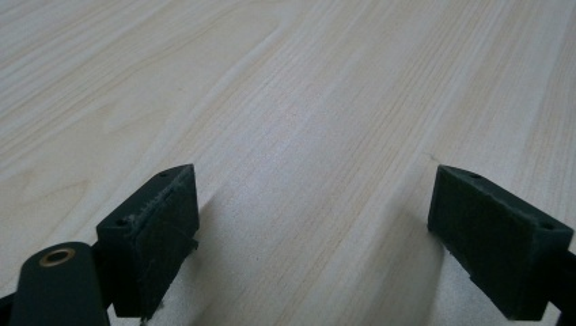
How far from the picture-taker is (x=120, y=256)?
6.1 centimetres

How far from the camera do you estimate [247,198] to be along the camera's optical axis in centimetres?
10.8

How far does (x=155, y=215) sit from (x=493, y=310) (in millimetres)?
103

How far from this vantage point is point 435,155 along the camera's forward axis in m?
0.116

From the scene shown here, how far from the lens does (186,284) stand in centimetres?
9.5

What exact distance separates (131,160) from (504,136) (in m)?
0.151

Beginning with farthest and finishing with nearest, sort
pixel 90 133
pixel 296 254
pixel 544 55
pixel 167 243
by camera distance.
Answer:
pixel 544 55, pixel 90 133, pixel 296 254, pixel 167 243

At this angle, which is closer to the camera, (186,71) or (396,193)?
(396,193)

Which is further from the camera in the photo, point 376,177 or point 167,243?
point 376,177

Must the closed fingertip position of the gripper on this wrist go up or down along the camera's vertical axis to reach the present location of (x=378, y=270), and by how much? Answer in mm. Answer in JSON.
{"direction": "down", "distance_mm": 28}

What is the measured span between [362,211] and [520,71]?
0.107 metres

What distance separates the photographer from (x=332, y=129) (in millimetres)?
122

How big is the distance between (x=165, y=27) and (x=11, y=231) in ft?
0.363

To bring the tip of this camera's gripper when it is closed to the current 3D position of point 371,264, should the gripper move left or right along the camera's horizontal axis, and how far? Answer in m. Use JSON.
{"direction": "right", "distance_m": 0.018}

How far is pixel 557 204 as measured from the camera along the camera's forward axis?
0.351 feet

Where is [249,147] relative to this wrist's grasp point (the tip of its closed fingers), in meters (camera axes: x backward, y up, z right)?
(-0.004, 0.014, -0.025)

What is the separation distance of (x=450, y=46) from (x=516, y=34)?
0.038 meters

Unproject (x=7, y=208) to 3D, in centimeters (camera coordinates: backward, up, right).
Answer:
(-10.6, -1.6, -10.2)

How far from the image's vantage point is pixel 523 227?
0.200 ft

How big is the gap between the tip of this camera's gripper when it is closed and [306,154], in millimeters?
12

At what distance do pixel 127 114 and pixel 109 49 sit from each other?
0.144 ft

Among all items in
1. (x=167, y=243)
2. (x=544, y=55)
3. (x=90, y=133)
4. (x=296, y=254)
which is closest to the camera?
(x=167, y=243)

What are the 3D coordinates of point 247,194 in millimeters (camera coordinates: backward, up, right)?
(-109, -12, -15)

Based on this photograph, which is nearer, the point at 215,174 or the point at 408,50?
the point at 215,174

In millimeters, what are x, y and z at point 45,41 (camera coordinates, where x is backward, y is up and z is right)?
(-146, 61, -121)

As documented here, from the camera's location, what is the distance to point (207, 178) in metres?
0.112

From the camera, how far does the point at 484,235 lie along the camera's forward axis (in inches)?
2.78
